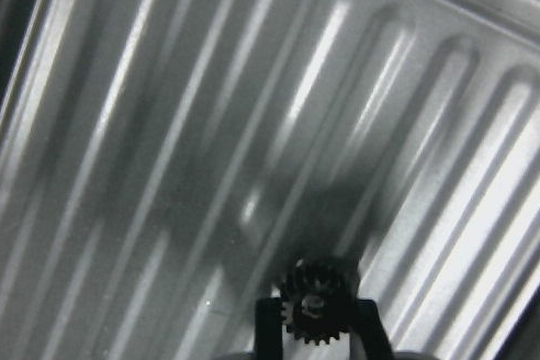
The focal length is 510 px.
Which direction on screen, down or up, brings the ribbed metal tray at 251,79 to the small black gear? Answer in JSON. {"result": "down"}
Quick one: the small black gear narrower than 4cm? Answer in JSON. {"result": true}
